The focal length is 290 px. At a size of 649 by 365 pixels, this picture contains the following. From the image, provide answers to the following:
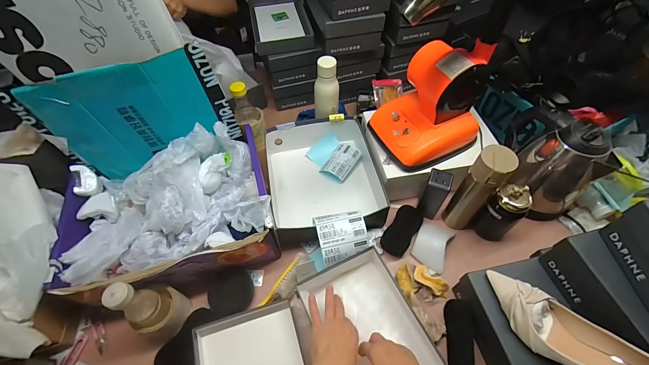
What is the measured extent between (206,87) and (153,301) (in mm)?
428

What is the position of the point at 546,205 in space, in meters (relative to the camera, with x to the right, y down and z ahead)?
(0.533, 0.054, 0.702)

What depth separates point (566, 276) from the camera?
1.660 ft

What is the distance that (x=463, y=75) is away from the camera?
1.830 ft

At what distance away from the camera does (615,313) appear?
0.434m

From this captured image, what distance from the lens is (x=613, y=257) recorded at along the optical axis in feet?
1.510

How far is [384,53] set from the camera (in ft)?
2.826

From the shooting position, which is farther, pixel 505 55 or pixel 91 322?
pixel 505 55

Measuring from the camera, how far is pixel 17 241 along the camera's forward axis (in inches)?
20.48

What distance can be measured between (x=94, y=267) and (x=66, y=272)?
43 mm

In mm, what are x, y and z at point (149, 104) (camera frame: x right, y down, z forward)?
(-352, -157, 589)

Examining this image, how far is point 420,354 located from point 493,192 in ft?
1.113

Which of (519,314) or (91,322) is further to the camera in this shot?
(91,322)

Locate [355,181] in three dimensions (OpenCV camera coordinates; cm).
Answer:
(8.3, -0.3, 77.1)

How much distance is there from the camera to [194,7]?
0.868m

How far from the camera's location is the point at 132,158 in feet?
2.296

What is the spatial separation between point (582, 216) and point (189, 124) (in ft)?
3.072

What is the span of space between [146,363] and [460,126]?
2.671 feet

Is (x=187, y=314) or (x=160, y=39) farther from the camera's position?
(x=187, y=314)

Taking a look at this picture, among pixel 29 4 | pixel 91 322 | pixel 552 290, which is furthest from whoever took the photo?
pixel 91 322

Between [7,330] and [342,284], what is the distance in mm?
577

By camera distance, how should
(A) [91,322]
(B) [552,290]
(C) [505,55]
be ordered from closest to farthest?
(B) [552,290]
(A) [91,322]
(C) [505,55]

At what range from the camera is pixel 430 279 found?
1.967 ft
